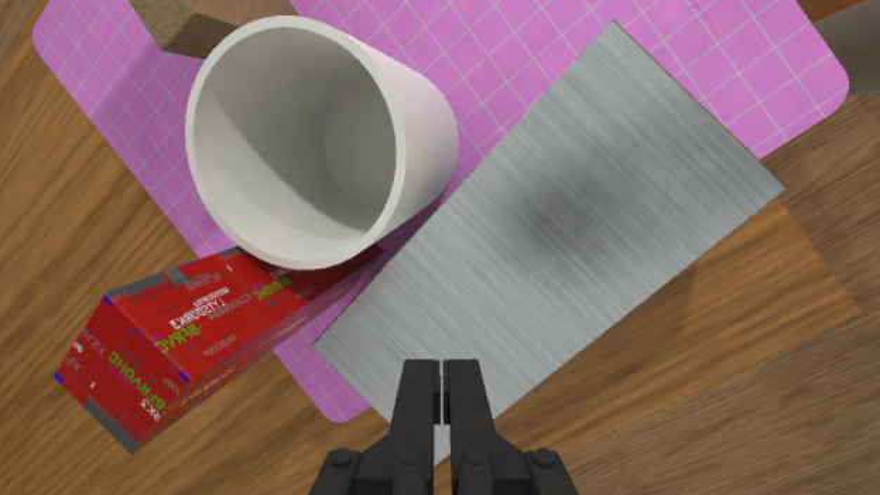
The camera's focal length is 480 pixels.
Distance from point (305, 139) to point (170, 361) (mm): 203
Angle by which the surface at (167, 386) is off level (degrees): 0
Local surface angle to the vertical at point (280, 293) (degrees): 0
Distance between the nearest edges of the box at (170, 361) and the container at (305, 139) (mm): 4
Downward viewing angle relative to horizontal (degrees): 71
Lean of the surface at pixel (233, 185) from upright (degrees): 2
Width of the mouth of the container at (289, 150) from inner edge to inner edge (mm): 109
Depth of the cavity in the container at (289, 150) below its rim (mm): 134
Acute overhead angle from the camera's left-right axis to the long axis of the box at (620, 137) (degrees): 47
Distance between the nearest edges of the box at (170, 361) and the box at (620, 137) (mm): 15
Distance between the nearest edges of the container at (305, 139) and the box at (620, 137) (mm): 10
